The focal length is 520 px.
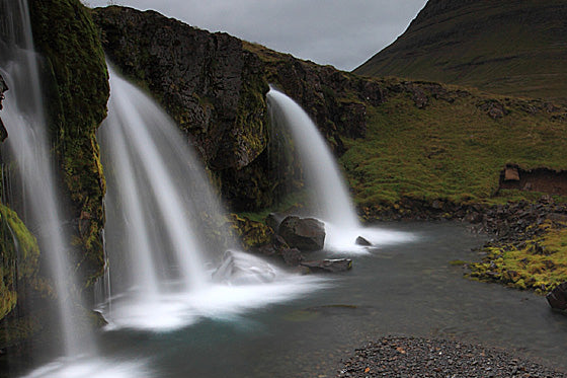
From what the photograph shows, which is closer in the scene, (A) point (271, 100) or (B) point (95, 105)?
(B) point (95, 105)

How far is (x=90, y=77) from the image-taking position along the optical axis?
24.1 meters

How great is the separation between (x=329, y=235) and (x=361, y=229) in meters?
5.89

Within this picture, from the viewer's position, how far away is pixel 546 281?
25575 mm

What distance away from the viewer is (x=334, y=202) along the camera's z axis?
52.4 meters

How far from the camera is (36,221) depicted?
845 inches

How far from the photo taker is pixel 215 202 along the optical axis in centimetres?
3613

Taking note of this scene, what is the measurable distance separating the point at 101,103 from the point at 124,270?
888 cm

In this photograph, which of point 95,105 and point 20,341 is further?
point 95,105

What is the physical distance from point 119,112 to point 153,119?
10.6 ft

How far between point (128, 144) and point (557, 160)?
5280cm

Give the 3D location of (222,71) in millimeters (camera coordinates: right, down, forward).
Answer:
(-3935, -8089, 38235)

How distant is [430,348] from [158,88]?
24344 millimetres

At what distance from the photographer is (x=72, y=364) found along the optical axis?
1907 cm

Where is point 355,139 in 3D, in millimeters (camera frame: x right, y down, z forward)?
(11227, -7149, 76784)

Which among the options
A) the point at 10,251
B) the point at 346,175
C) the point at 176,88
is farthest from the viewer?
the point at 346,175

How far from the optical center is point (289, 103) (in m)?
54.0

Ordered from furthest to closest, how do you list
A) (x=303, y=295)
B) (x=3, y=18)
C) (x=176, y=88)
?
(x=176, y=88), (x=303, y=295), (x=3, y=18)

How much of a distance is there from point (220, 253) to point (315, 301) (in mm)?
9410

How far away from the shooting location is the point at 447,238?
140 ft

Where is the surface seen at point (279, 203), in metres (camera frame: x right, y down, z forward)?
(0.03, 1.45, 48.33)

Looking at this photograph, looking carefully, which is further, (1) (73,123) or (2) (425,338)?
(1) (73,123)

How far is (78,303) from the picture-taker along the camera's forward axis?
22.0 m
